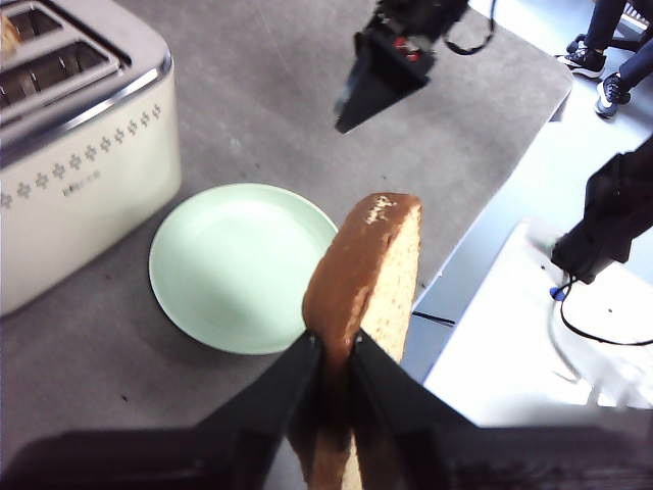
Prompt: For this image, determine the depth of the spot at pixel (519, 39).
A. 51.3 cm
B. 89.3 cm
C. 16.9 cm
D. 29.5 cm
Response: B.

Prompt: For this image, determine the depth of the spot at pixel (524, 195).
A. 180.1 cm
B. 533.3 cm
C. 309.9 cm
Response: A.

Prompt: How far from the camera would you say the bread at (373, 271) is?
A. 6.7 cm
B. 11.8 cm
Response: B.

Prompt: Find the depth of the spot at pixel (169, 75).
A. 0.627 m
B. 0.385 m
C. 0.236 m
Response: B.

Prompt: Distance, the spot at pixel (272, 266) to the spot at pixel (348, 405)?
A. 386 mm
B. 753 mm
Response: A.

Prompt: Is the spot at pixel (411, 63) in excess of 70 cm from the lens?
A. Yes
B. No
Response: B.

